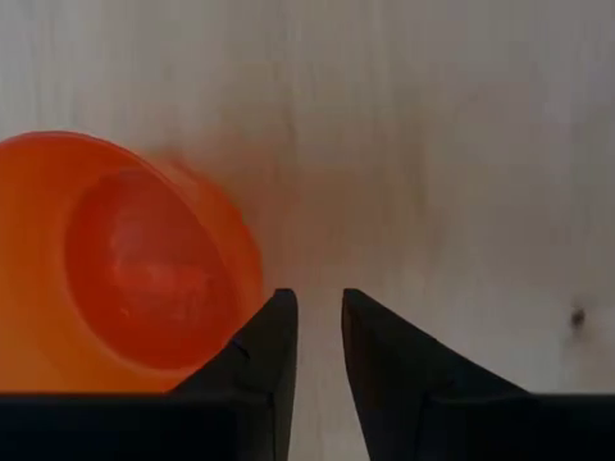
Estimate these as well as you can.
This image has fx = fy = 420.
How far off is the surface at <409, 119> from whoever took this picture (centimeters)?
About 14.0 centimeters
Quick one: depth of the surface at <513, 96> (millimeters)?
About 133 millimeters
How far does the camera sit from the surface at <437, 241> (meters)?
About 0.148 meters
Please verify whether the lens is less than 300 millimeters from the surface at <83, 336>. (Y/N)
Y
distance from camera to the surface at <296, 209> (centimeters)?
About 15.6 centimeters
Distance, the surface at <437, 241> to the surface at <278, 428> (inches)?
About 4.1 inches
